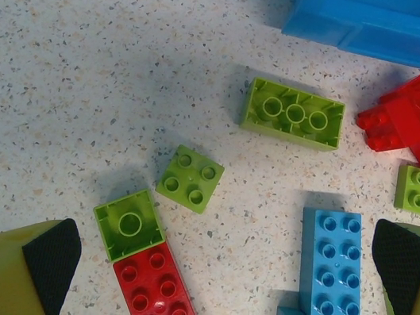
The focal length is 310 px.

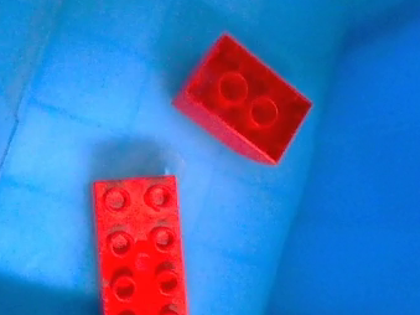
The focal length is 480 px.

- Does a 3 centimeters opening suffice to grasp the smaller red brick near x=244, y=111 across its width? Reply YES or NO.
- NO
